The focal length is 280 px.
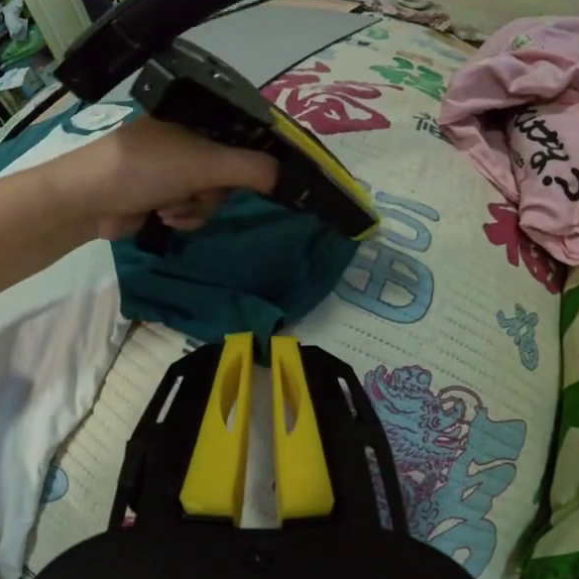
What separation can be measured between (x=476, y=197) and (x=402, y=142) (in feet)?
0.601

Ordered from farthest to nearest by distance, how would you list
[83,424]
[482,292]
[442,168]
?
[442,168], [482,292], [83,424]

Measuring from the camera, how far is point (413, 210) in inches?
17.51

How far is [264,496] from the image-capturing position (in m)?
0.251

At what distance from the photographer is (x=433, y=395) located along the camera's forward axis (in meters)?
0.311

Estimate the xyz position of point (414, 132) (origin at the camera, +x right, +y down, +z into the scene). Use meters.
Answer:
(0.278, -0.355, 0.553)

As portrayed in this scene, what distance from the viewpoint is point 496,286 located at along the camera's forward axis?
389mm

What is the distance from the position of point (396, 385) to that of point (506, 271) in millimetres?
297

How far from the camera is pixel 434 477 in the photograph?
0.877ft

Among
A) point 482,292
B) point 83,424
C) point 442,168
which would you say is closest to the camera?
point 83,424

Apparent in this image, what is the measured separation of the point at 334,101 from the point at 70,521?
94.1 centimetres

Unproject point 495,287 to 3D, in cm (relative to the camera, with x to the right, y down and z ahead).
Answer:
(32.9, -1.9, 38.8)

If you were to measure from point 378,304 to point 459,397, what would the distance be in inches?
6.42

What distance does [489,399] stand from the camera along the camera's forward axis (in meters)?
0.310

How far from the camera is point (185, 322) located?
338 mm

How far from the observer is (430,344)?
341 millimetres

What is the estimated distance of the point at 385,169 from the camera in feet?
1.598

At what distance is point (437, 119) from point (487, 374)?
60.5 cm

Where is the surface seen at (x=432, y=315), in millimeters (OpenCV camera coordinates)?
(197, 29, 360)

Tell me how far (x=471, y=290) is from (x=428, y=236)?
0.106 metres

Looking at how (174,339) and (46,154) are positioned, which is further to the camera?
(46,154)

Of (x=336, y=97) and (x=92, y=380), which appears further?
(x=336, y=97)

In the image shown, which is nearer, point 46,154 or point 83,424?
point 83,424
